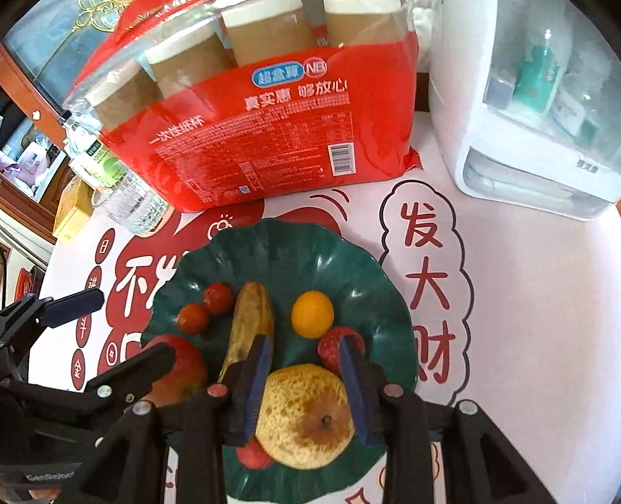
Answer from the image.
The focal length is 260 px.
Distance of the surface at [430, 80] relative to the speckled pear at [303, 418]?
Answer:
about 32.3 cm
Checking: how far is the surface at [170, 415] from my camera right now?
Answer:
about 6.1 cm
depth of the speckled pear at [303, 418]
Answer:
about 11.9 cm
